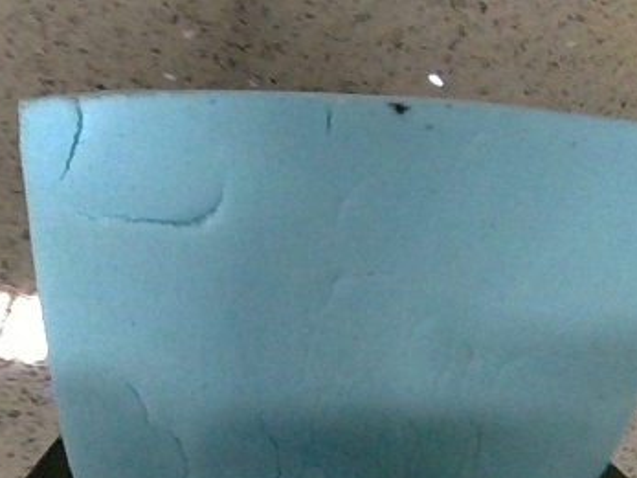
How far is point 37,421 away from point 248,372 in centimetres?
16.9

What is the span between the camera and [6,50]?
197mm

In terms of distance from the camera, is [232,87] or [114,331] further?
[232,87]

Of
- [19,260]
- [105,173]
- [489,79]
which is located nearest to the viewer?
[105,173]

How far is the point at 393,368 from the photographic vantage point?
0.219ft

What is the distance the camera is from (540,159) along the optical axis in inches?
2.59

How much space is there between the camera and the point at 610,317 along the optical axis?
0.071m

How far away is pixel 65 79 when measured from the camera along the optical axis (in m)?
0.202

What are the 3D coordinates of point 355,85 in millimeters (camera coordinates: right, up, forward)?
(10, 45, 220)

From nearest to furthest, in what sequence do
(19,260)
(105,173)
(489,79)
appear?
(105,173)
(19,260)
(489,79)

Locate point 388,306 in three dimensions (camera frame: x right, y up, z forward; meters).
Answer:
(0.006, -0.006, 0.066)

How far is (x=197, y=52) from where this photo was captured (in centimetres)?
20.9

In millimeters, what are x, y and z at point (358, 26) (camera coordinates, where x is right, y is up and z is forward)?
(12, 62, 218)

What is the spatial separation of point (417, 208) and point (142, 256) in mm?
24

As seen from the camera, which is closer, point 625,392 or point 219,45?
point 625,392

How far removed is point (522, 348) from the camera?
0.069 m

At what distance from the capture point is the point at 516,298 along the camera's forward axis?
0.068 m

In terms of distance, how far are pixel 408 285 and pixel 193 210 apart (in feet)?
0.065

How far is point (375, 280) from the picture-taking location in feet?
0.213

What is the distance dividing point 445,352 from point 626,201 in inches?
0.84

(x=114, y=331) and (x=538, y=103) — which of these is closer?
(x=114, y=331)

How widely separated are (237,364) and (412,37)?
0.575 feet

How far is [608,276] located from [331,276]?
0.084 feet
